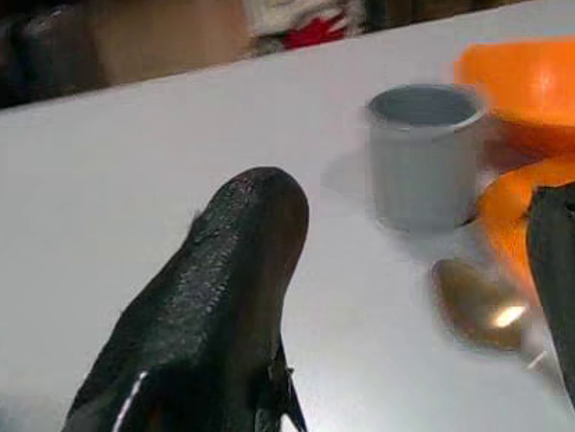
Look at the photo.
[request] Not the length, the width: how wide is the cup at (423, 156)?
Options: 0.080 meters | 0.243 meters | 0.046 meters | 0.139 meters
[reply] 0.080 meters
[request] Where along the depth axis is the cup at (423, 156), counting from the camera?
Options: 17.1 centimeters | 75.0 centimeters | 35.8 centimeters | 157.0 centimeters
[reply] 35.8 centimeters
